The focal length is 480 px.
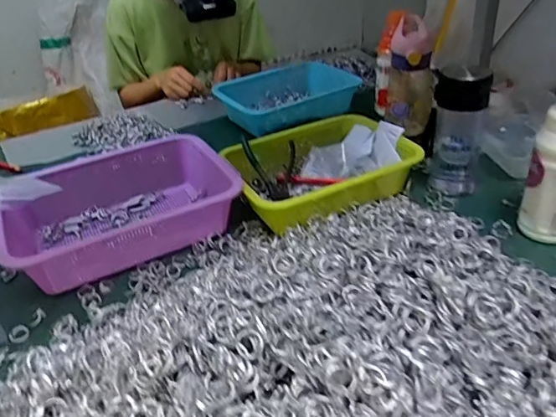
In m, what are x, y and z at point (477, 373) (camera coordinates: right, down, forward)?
(0.154, 0.127, 0.370)

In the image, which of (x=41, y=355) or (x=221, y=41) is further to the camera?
(x=221, y=41)

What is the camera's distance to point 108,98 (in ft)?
5.482

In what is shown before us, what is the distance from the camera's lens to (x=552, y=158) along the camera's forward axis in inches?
21.83

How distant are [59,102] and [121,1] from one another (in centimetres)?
52.5

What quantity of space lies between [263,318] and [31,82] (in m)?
1.614

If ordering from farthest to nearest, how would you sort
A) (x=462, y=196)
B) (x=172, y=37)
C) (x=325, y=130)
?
1. (x=172, y=37)
2. (x=325, y=130)
3. (x=462, y=196)

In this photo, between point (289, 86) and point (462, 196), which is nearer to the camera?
point (462, 196)

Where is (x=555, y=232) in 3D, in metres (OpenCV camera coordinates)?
(0.347, 0.030, 0.599)

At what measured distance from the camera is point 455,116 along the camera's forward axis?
2.163 feet

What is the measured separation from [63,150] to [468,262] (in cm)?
78.9

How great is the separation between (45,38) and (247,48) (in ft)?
2.445

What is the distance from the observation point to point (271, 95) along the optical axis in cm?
105.5

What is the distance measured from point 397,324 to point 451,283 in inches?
2.87

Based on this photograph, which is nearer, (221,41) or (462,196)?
(462,196)

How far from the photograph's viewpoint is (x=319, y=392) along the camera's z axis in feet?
1.142

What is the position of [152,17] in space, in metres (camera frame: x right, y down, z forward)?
(-0.299, -0.456, 1.144)

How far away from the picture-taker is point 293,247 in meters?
0.578

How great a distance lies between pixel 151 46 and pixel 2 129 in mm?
566

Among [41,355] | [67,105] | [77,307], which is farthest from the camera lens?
[67,105]

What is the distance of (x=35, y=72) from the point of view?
165.3 centimetres

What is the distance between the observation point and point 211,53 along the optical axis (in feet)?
4.151

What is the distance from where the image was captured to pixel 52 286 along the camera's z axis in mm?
573
